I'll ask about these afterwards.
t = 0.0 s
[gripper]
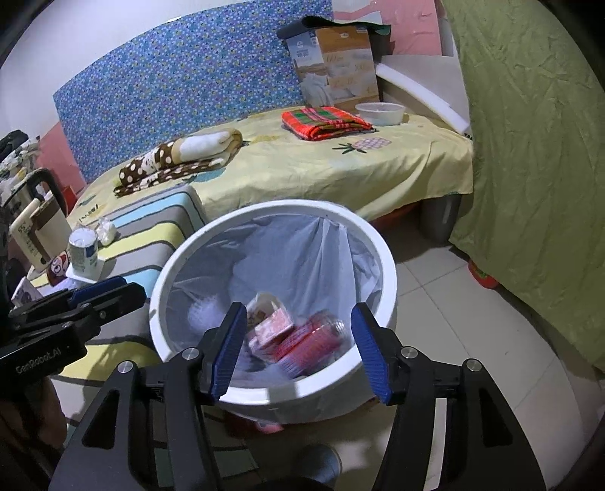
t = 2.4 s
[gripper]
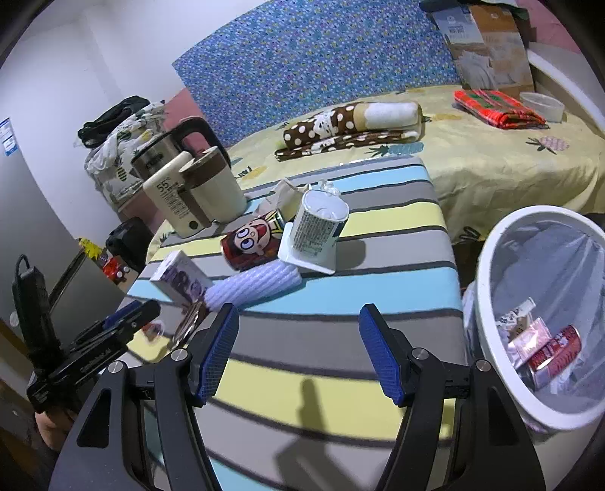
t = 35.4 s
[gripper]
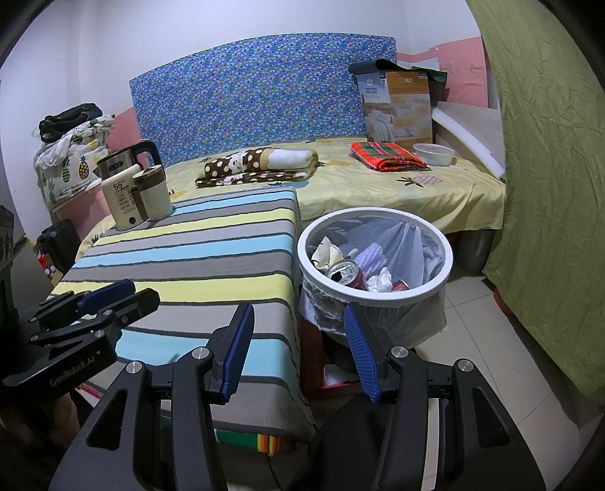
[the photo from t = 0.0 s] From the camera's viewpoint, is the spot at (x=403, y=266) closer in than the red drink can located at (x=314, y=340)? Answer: no
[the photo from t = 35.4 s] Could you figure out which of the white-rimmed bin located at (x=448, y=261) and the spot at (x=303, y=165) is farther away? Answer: spot at (x=303, y=165)
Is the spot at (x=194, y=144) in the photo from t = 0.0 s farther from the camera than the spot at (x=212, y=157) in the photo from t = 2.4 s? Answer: yes
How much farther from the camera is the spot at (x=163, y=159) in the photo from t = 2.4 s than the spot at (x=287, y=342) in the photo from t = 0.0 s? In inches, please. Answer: 4.3
